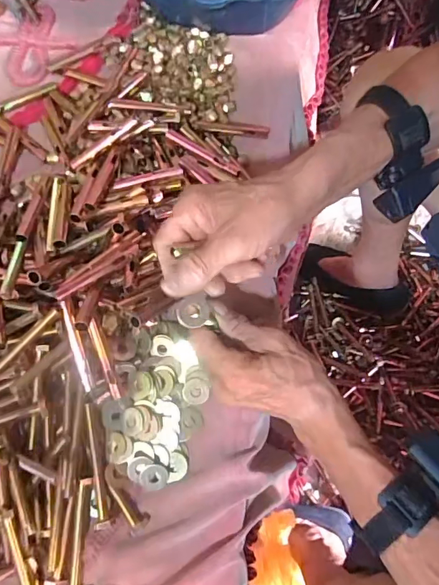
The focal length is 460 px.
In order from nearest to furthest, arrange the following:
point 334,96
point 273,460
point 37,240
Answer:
point 37,240 < point 273,460 < point 334,96

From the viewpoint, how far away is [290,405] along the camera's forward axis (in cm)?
37.9

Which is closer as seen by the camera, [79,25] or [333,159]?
[333,159]

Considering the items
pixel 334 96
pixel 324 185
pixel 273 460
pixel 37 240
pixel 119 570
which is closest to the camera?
pixel 324 185

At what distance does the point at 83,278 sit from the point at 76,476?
0.168 metres

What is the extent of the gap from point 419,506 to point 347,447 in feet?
0.215

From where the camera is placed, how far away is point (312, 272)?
900 millimetres

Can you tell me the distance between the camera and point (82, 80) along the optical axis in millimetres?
544

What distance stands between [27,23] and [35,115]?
119 mm

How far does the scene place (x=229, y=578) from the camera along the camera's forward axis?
1.300 ft

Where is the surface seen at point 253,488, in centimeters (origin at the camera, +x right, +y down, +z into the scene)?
(3.2, 17.8, 41.4)

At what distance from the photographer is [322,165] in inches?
13.49

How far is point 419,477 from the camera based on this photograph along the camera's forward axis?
36.2 centimetres

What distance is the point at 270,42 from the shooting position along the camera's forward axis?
21.27 inches

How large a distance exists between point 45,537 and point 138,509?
8.0cm

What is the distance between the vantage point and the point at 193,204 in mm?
348

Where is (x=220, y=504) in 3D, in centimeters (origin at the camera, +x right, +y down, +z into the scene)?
(0.2, 18.7, 40.4)

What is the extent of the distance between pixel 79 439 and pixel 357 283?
546mm

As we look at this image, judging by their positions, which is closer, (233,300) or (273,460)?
(233,300)

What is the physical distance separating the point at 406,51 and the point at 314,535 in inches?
25.42

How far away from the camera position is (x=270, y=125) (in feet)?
1.693

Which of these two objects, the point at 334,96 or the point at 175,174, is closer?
the point at 175,174

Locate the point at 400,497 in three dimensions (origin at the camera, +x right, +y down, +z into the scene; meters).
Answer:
(0.136, 0.154, 0.333)
